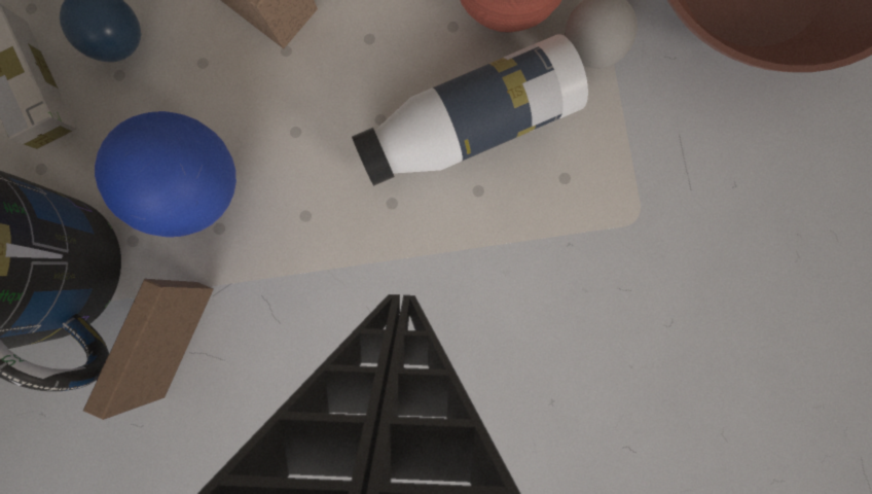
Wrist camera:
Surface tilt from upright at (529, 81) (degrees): 82
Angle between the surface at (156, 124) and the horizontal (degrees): 39
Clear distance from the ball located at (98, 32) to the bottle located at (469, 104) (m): 0.144
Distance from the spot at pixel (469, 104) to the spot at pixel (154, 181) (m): 0.159
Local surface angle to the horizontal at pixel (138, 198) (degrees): 35
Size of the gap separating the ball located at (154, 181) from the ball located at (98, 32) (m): 0.054
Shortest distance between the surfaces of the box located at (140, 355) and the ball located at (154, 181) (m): 0.023
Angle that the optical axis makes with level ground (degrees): 84
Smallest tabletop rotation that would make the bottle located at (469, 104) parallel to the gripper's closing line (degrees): 26
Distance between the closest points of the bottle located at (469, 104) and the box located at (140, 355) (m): 0.112
